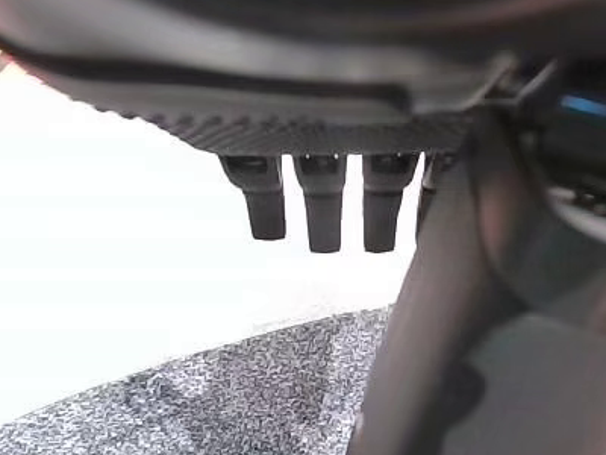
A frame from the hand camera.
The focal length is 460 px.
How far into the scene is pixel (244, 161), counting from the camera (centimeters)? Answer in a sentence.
The distance from the camera to pixel (244, 161) is 13.1 centimeters.
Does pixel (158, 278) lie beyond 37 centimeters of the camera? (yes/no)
Yes
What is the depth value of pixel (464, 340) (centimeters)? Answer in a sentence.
Relative to the camera, pixel (464, 340) sits at a depth of 4.8 centimeters.
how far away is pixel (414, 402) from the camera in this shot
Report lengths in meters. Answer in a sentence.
Measured from the camera, pixel (414, 402) is 0.055 meters away.
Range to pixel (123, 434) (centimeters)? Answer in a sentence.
The distance from the camera to pixel (123, 434) is 44.6 centimeters.
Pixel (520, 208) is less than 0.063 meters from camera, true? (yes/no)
Yes
